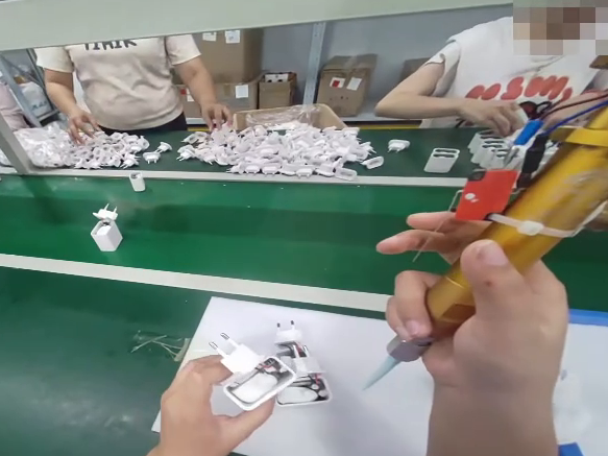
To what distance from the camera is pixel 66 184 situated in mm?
874

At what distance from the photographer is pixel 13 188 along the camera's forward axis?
0.850m

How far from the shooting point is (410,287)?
0.213 meters

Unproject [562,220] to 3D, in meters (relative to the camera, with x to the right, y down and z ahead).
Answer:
(0.098, 0.000, 0.178)

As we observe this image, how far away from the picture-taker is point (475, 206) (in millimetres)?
187

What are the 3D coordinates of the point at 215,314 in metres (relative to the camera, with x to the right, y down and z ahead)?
(-0.120, 0.159, 0.448)

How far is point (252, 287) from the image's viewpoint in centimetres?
50.6

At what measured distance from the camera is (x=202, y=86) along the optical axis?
1.056 meters

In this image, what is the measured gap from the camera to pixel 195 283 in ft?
1.698

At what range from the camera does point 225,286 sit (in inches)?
20.20

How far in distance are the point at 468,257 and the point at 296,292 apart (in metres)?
0.347

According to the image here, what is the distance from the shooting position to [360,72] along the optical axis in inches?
110.89

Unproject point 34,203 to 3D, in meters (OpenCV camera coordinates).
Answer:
(-0.774, -0.114, 0.852)

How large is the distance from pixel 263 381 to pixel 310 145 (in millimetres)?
817
